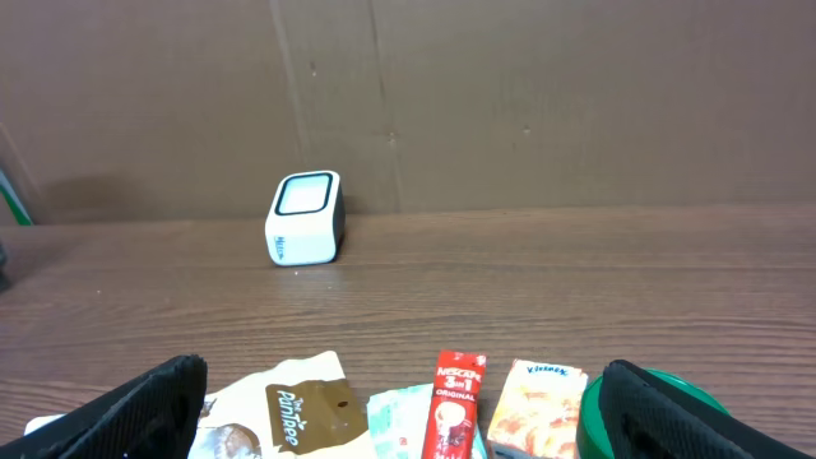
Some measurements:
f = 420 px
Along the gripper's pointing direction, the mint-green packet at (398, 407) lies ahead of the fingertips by 13.5 cm.
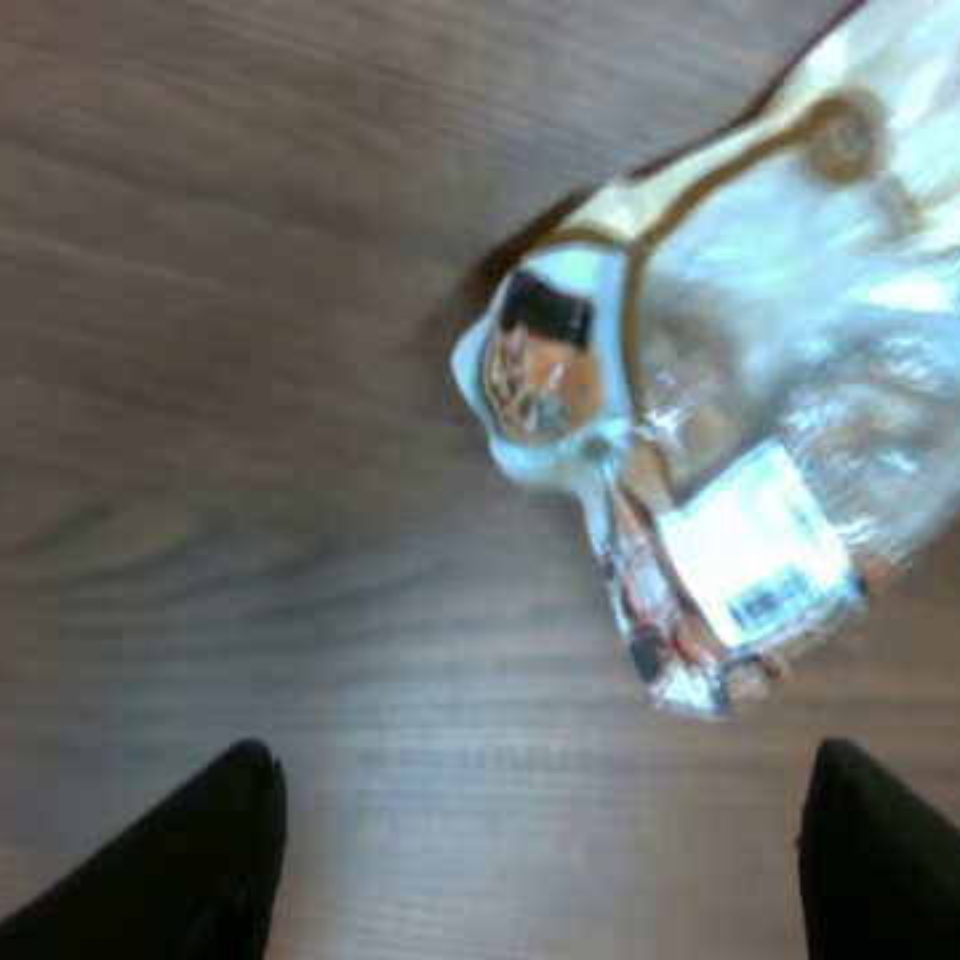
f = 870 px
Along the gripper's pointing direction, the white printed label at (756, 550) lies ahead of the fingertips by 11.4 cm.
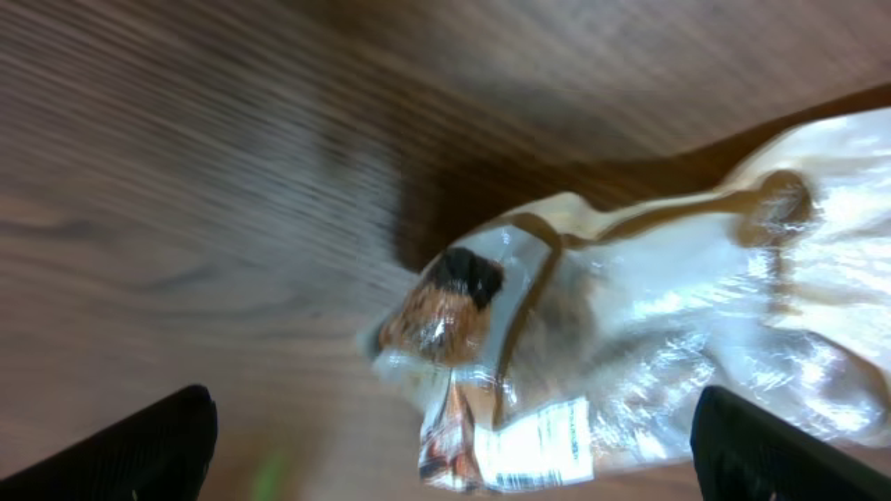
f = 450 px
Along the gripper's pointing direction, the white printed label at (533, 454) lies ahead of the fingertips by 2.5 cm.
